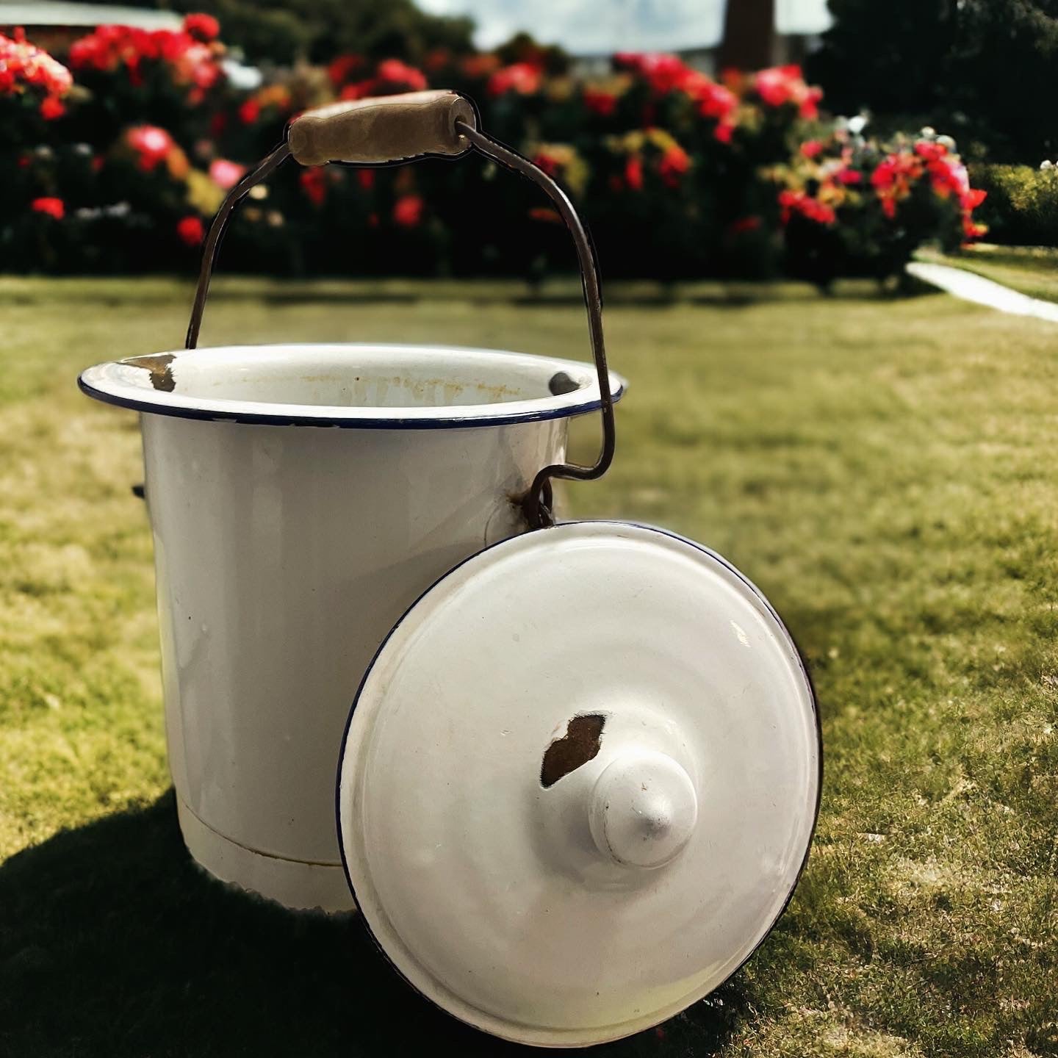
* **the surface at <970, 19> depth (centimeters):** 95
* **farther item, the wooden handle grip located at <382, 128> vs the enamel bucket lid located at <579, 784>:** wooden handle grip
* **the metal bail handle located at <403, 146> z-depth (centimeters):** 86
